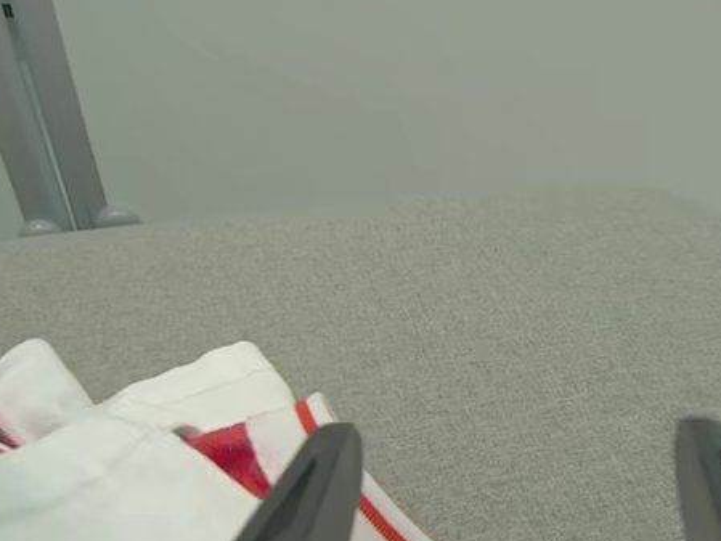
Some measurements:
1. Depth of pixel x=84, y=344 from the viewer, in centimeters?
34.2
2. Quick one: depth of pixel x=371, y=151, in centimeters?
82.3
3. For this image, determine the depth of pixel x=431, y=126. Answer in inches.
32.4
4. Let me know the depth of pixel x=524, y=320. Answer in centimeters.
34.6
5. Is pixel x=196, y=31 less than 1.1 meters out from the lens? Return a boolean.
true
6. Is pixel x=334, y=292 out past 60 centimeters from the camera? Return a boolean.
false
